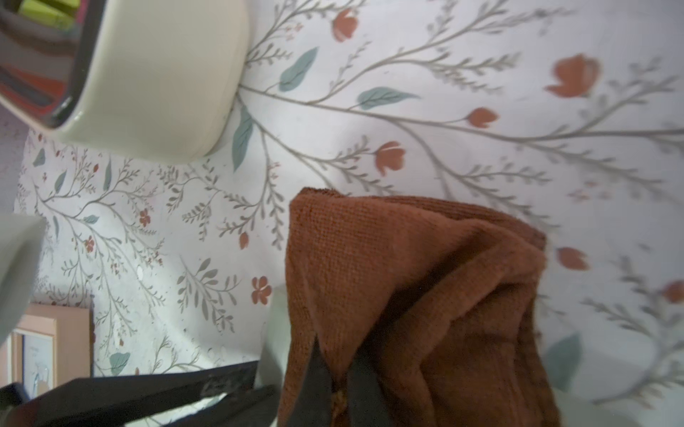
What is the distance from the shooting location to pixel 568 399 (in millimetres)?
89

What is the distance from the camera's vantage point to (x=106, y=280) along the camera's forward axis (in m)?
0.218

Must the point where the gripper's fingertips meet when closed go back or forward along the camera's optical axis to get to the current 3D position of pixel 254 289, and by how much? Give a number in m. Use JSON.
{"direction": "forward", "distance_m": 0.056}

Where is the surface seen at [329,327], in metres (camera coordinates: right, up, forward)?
(-0.003, -0.037, 0.080)

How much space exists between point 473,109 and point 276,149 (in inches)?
4.21

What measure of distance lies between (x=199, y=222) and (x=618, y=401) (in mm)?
225

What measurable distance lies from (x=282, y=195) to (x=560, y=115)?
0.441 feet

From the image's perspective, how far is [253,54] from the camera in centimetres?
15.7

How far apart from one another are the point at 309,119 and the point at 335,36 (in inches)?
1.74

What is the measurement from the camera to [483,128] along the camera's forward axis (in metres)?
0.104

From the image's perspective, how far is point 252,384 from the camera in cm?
12.2

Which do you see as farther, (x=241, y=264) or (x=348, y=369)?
(x=241, y=264)

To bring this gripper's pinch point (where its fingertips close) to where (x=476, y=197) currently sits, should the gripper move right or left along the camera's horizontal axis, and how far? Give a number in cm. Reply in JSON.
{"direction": "right", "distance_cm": 5.9}

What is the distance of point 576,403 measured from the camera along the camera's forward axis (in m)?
0.088

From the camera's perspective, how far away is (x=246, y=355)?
0.152 meters

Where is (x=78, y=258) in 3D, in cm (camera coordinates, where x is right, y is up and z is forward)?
(-26.2, -4.7, 24.0)

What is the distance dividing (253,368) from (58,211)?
303mm

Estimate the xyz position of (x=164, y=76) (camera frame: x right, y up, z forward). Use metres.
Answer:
(-0.085, 0.060, 0.116)

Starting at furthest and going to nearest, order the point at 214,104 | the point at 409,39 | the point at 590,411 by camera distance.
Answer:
the point at 214,104
the point at 409,39
the point at 590,411

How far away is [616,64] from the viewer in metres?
0.088

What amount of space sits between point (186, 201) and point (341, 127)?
0.429ft

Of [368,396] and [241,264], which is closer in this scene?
[368,396]

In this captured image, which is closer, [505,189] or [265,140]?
[505,189]

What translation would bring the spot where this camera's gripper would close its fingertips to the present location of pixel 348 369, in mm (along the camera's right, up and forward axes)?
(2, 5, -22)

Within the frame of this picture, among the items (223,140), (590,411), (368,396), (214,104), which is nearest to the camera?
(368,396)

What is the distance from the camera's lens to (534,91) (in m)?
0.097

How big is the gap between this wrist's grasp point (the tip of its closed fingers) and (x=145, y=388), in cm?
8.1
